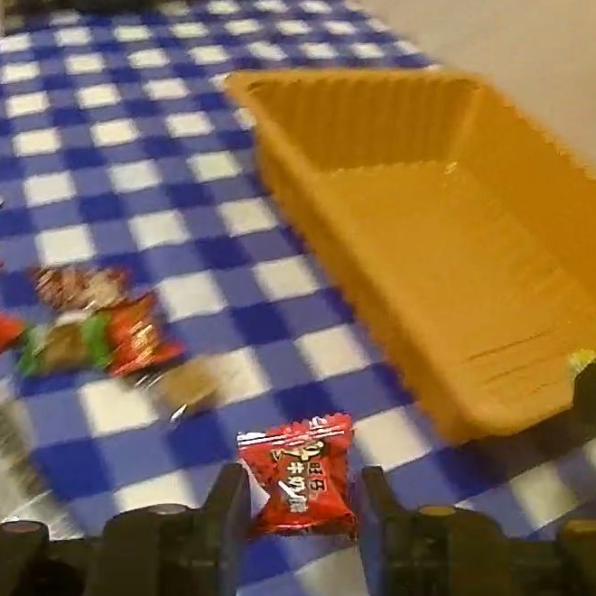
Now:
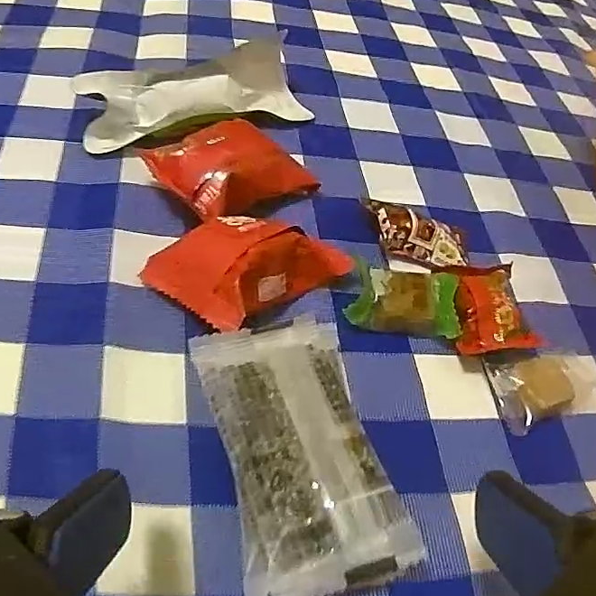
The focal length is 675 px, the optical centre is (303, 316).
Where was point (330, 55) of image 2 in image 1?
[19, 139]
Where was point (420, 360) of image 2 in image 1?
[87, 390]
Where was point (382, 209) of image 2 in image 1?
[44, 274]
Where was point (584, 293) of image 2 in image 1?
[241, 294]
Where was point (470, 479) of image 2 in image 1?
[130, 476]
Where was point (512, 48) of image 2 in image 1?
[196, 79]
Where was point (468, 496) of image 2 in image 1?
[130, 490]
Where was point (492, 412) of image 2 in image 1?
[150, 418]
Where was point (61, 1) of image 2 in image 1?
out of view
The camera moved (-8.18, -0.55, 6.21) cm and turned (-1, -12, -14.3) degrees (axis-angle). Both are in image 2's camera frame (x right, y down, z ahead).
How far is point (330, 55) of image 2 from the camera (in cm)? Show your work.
In image 1: (19, 139)
Lens distortion: too large to triangulate
Depth by eye: about 37.6 cm
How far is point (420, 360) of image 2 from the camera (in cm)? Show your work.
In image 1: (87, 390)
Lens distortion: too large to triangulate
Depth by eye: about 24.0 cm
